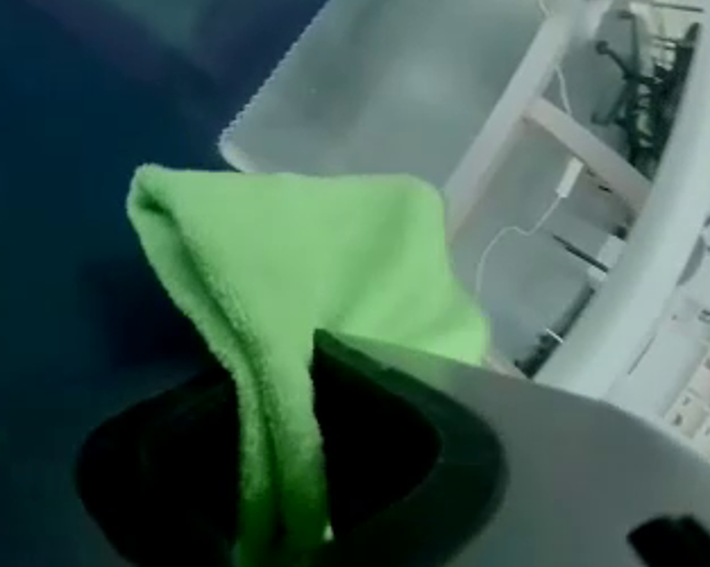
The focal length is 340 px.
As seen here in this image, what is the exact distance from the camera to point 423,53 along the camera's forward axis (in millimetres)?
790

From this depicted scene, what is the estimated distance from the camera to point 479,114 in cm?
103.5

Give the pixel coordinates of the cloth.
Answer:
(302, 271)

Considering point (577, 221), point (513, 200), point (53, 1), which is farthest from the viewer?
point (577, 221)

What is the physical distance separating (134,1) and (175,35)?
0.148ft

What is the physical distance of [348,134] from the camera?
81.8 cm

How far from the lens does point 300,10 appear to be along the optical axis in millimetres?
249

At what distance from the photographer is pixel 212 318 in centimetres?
9.7

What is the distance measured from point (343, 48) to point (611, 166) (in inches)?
24.25

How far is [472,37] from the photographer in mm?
845

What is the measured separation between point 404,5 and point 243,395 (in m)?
0.94

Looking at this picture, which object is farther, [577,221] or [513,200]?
[577,221]

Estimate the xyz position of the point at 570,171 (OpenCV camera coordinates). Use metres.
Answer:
(1.166, -0.517, 1.653)

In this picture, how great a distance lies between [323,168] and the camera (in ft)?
2.75

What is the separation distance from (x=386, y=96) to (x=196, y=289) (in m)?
0.88

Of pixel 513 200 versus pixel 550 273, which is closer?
pixel 513 200

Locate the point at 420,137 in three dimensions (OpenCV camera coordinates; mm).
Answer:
(207, -420, 951)

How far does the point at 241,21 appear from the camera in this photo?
8.91 inches
